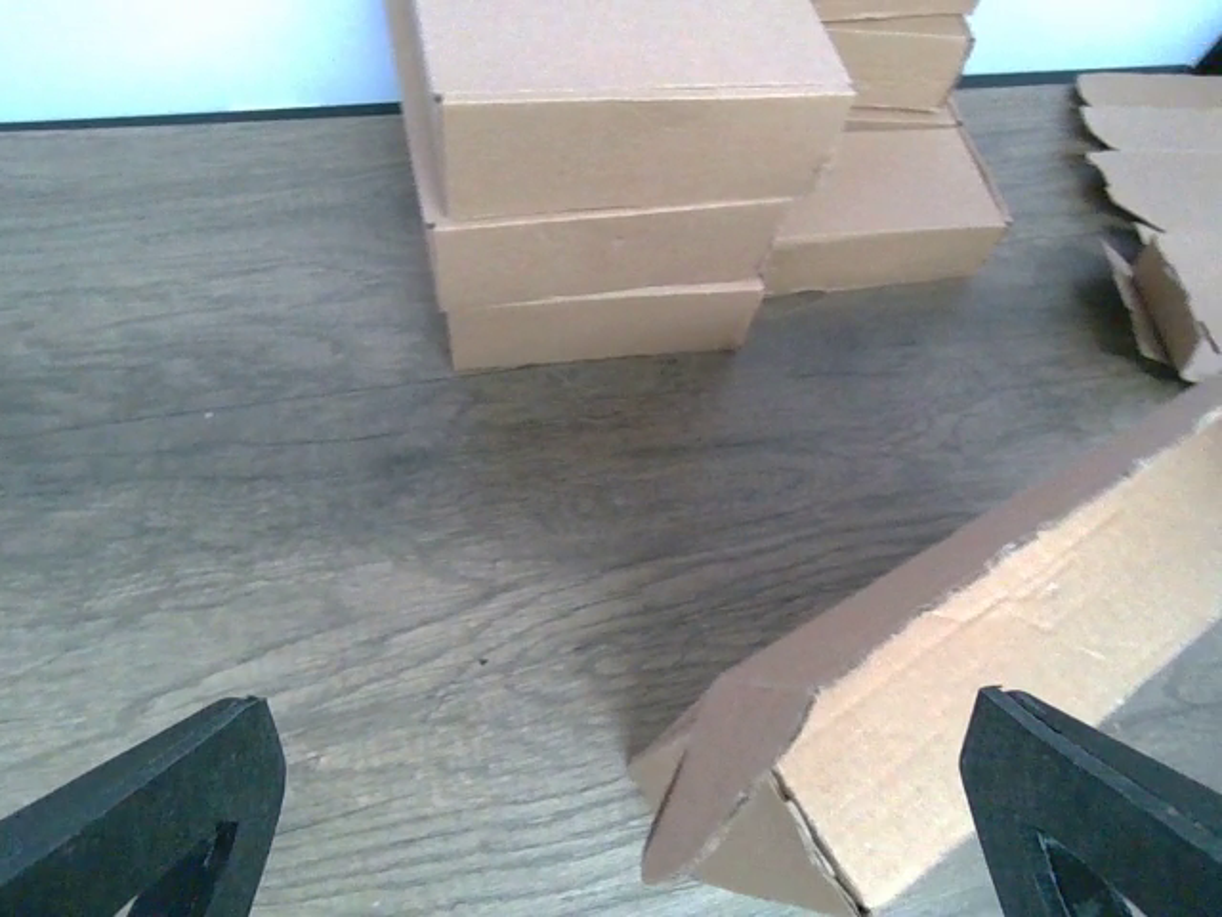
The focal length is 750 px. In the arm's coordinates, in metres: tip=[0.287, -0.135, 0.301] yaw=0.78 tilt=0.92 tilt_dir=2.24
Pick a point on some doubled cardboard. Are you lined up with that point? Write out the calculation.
Doubled cardboard: pixel (673, 319)
Spot straight below the gripper: (542, 822)
Offset right in the picture ≈ 0.066 m
Offset up in the picture ≈ 0.269 m
Picture right, in the arm's axes = (cos(yaw), sin(yaw)) = (cos(0.78), sin(0.78)) = (0.711, 0.703)
Picture up, in the arm's axes = (-sin(yaw), cos(yaw)) = (-0.703, 0.711)
Move = offset right * picture right + offset up * picture up = 0.066 * (0.711, 0.703) + 0.269 * (-0.703, 0.711) = (-0.142, 0.238) m
Goal = tip + move = (0.287, -0.135) + (-0.142, 0.238) = (0.145, 0.103) m
Distance to move = sqrt((-0.142)^2 + 0.238^2) = 0.277 m
Lined up (within 0.02 m)? 0.277 >= 0.02, so no
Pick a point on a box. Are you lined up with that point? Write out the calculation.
Box: pixel (566, 104)
Spot straight below the gripper: (542, 822)
Offset right in the picture ≈ -0.006 m (measured in the arm's xy plane; from this camera angle, the point appears right of the landing spot)
Offset up in the picture ≈ 0.254 m
Picture right, in the arm's axes = (cos(yaw), sin(yaw)) = (cos(0.78), sin(0.78)) = (0.711, 0.703)
Picture up, in the arm's axes = (-sin(yaw), cos(yaw)) = (-0.703, 0.711)
Move = offset right * picture right + offset up * picture up = -0.006 * (0.711, 0.703) + 0.254 * (-0.703, 0.711) = (-0.183, 0.176) m
Goal = tip + move = (0.287, -0.135) + (-0.183, 0.176) = (0.104, 0.041) m
Distance to move = sqrt((-0.183)^2 + 0.176^2) = 0.254 m
Lined up (within 0.02 m)? 0.254 >= 0.02, so no
